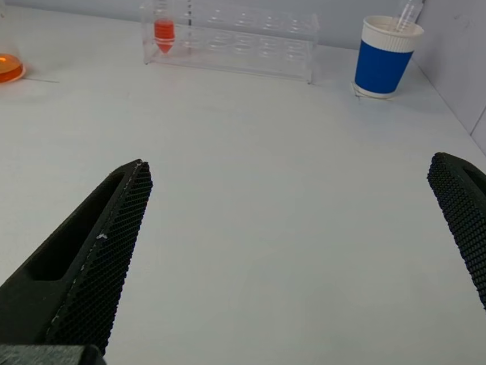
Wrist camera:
If a spotlight crossed the photo starting at the right edge, would it light the blue-sleeved white paper cup before or after lighting the centre?
A: before
B: after
Answer: A
To spot the blue-sleeved white paper cup near the beginning of an edge-to-edge sweep of the photo, should the sweep begin at the right or left edge?
A: right
B: left
Answer: A
